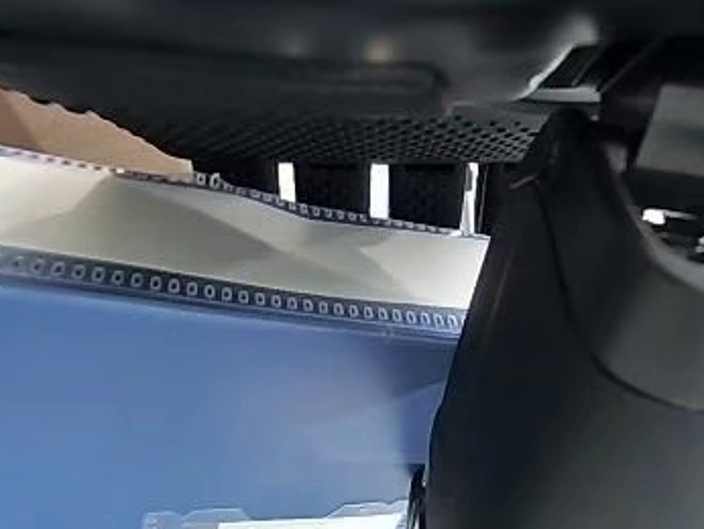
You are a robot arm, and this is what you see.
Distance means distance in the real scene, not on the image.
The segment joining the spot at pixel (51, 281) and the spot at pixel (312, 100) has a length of 5.2 cm.
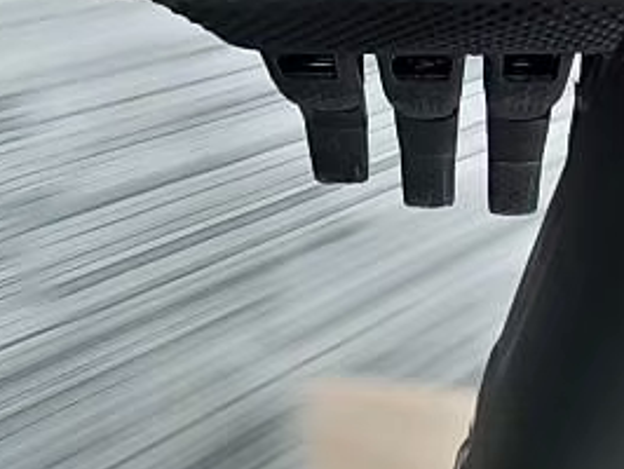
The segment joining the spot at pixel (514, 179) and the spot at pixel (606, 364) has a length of 10.8 cm.
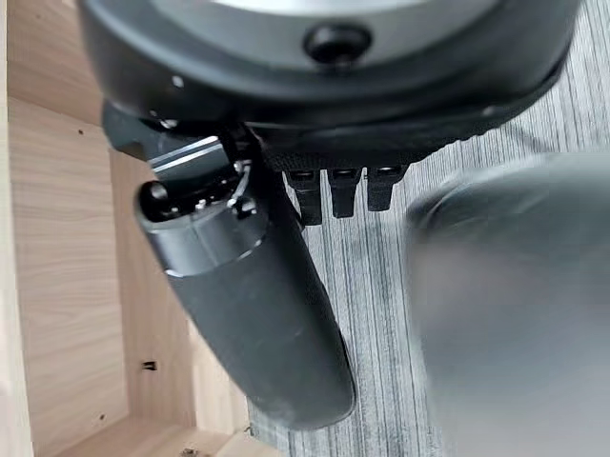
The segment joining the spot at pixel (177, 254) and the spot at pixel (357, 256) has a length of 62.5 cm.
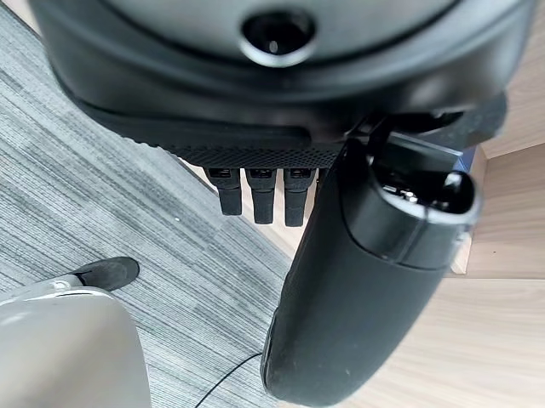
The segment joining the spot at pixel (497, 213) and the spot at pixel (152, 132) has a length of 63.9 cm.
